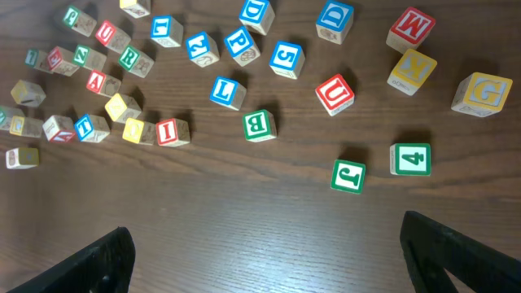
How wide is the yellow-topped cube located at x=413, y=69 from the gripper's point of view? 1.2 inches
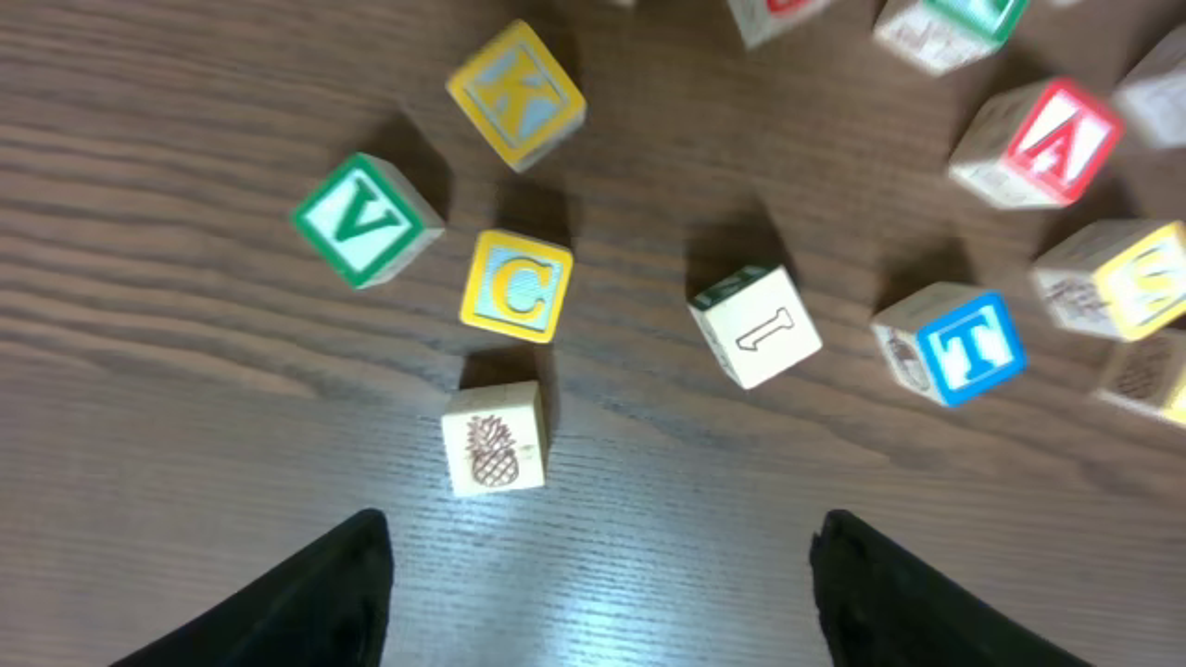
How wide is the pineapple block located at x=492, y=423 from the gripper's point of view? 1.2 inches
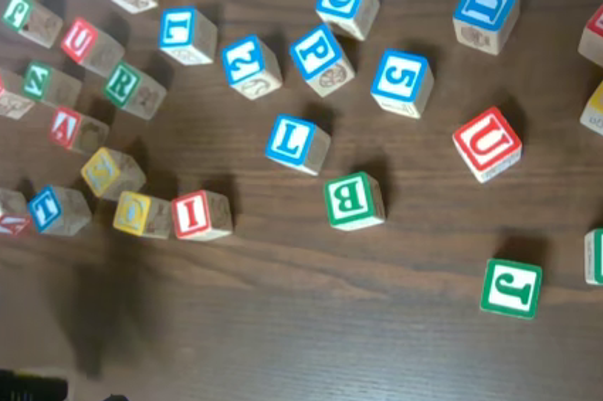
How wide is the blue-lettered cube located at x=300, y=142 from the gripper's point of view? 1.6 inches
